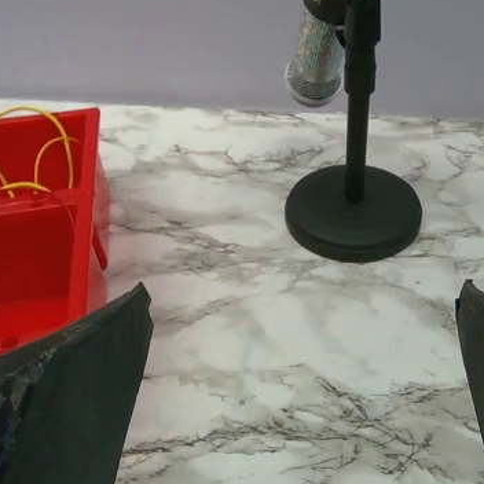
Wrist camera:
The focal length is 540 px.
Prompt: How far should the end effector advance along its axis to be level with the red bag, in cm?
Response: red bag not found

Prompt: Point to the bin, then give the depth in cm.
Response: (4, 274), 37.0 cm

